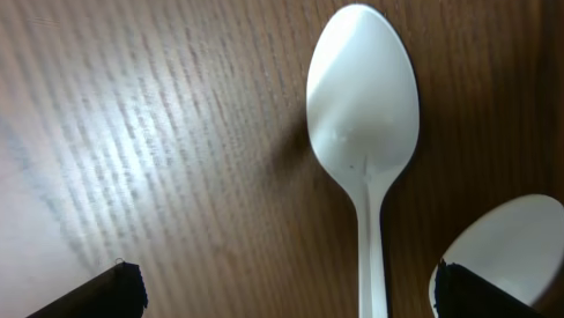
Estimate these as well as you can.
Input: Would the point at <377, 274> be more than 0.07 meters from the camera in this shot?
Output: yes
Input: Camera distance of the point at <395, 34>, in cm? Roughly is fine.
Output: 12 centimeters
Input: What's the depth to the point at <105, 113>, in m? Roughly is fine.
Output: 0.14 meters
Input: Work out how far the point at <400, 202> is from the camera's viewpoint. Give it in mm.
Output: 138 millimeters
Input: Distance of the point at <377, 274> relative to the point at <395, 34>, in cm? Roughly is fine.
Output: 9 centimeters
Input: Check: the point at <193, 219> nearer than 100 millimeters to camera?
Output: no
